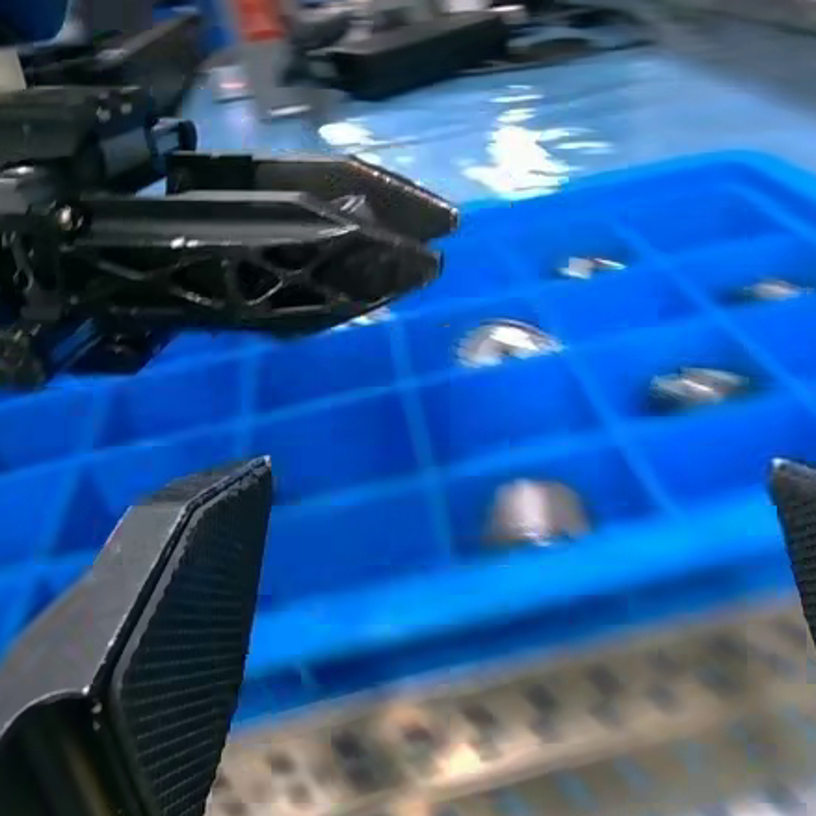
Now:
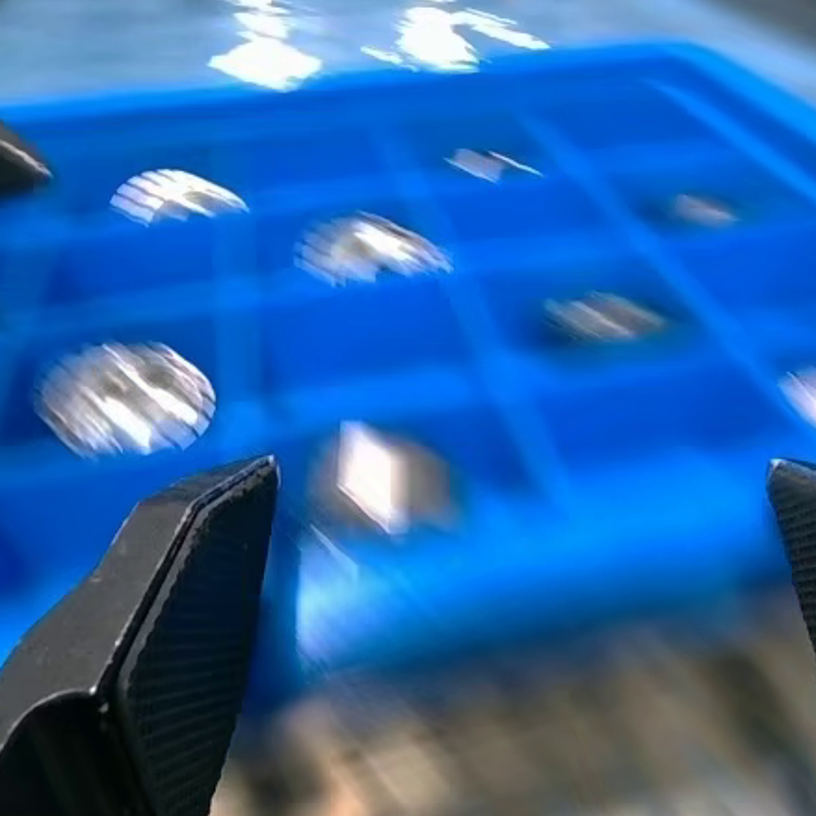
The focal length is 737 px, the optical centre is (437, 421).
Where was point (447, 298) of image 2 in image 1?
[570, 377]
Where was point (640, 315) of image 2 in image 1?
[726, 379]
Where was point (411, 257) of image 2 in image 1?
[537, 347]
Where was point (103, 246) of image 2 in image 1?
[302, 356]
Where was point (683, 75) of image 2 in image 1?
[747, 178]
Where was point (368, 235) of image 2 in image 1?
[504, 334]
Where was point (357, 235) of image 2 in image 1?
[496, 335]
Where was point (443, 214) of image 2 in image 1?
[558, 311]
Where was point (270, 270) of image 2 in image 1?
[427, 365]
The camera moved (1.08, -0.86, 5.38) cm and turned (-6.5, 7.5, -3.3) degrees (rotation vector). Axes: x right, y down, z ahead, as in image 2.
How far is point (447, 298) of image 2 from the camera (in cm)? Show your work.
In image 1: (570, 377)
Lens distortion: small
Without the rotation = (570, 377) rotated by (6.5, -7.5, 3.3) degrees = (478, 298)
Shift in x = 478 − 447 = 31 px
Pixels from centre = 478 − 437 = 41 px
Depth = (focal length × move right − pixels from centre × move ahead) / shift = (737 × 1.08 − 41 × 5.38) / 31 = (795.96 − 220.58) / 31 = 575.38 / 31 = 18.6 cm
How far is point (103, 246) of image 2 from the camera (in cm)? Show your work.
In image 1: (302, 356)
Lens distortion: small
Without the rotation = (302, 356) rotated by (6.5, -7.5, 3.3) degrees = (203, 256)
Shift in x = 203 − 103 = 100 px
Pixels from centre = 203 − 437 = -234 px
Depth = (focal length × move right − pixels from centre × move ahead) / shift = (737 × 1.08 − (-234) × 5.38) / 100 = (795.96 − (-1258.92)) / 100 = 2054.88 / 100 = 20.5 cm
